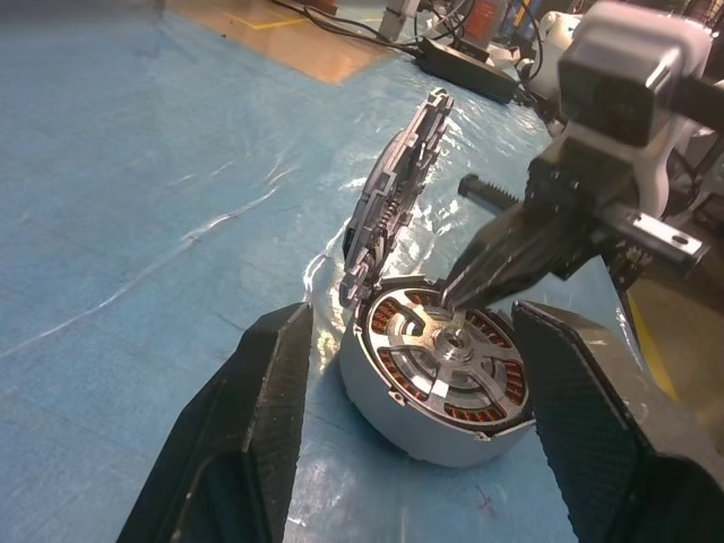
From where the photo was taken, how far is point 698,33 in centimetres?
15.6

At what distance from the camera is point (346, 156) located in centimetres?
40.6

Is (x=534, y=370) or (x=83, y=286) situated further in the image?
(x=83, y=286)

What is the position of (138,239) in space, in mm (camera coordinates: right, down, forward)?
(-118, -19, 231)

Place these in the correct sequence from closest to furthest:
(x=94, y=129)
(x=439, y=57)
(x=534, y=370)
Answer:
(x=534, y=370)
(x=94, y=129)
(x=439, y=57)

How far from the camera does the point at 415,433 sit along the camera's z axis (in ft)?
0.57

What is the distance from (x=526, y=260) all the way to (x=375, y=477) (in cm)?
11.3

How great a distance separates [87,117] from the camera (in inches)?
12.09

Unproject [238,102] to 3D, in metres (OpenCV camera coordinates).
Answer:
(-0.119, -0.165, 0.418)

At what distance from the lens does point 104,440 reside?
0.15 metres

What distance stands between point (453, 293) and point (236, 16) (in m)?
0.67

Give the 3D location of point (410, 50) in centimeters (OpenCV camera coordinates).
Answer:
(9.3, -45.2, 87.9)

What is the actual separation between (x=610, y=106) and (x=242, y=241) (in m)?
0.19

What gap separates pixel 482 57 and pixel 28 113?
2.768 ft

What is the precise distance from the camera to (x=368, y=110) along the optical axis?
0.54 meters

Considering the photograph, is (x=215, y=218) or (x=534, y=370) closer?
(x=534, y=370)

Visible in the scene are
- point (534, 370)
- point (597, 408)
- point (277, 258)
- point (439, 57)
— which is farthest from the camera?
point (439, 57)

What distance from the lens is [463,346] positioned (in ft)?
0.69

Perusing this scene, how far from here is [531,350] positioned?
3.81 inches

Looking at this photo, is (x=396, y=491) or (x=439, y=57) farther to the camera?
(x=439, y=57)

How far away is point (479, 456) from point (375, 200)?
0.11 meters

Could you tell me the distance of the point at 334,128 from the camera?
0.45 meters

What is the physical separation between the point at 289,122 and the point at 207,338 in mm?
284
